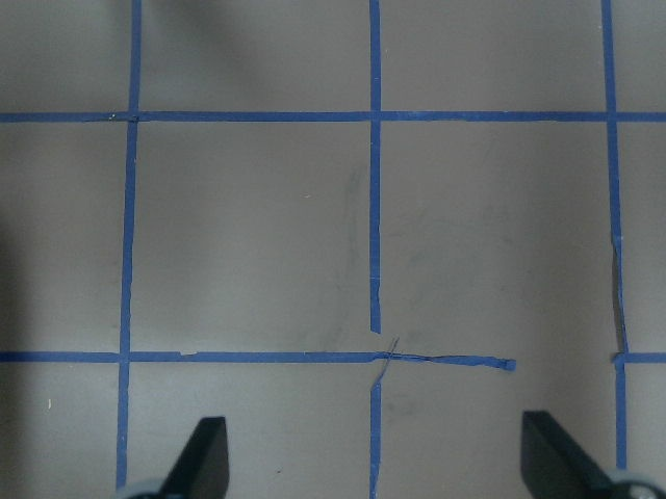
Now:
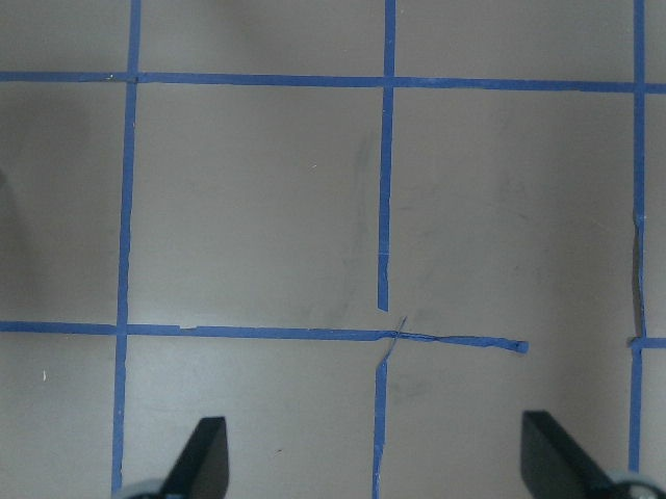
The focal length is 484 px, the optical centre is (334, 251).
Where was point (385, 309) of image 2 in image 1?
[378, 331]
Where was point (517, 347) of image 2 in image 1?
[505, 365]
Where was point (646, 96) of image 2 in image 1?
[618, 124]
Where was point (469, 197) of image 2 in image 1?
[455, 222]
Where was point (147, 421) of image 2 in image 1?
[150, 446]
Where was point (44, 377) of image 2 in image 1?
[49, 406]
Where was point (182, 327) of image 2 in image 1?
[183, 354]
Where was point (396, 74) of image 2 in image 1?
[383, 108]
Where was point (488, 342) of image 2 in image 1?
[477, 361]
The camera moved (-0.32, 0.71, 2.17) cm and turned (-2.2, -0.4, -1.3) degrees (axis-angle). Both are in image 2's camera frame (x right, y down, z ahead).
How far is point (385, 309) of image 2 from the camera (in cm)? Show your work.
In image 1: (378, 331)
Lens distortion: small
Without the rotation = (378, 331) rotated by (2.2, 0.4, 1.3) degrees = (380, 313)
Parallax in x = 380 − 385 = -5 px, too small to triangulate
Depth by eye ≈ 45.3 cm
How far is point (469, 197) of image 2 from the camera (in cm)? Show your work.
In image 1: (455, 222)
Lens distortion: small
Without the rotation = (455, 222) rotated by (2.2, 0.4, 1.3) degrees = (460, 206)
Parallax in x = 460 − 469 = -9 px, too small to triangulate
Depth by eye ≈ 45.3 cm
